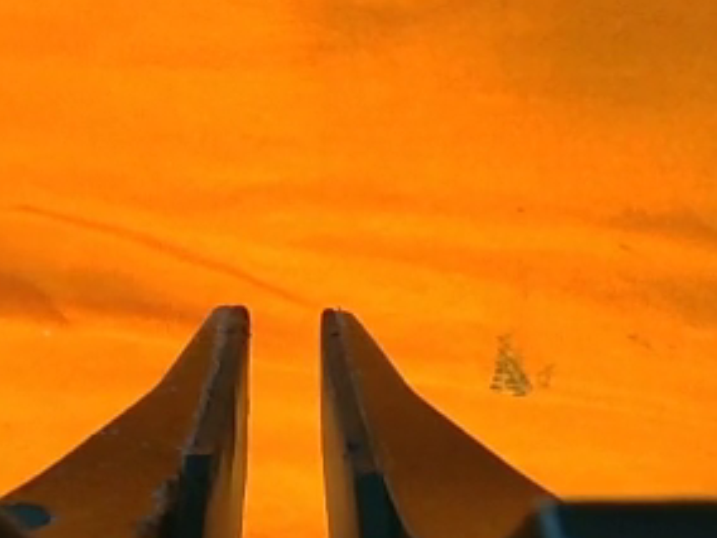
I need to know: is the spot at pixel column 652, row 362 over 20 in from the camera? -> No.
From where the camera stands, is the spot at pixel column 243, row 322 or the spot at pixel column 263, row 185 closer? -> The spot at pixel column 243, row 322 is closer.
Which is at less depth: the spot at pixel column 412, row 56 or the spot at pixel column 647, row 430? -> The spot at pixel column 412, row 56, it seems.
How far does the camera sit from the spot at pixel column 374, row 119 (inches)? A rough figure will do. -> It's 7 in away.
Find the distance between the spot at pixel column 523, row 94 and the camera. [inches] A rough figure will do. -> Approximately 7 in.
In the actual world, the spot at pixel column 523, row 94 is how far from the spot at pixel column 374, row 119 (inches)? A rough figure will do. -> Somewhere around 1 in.
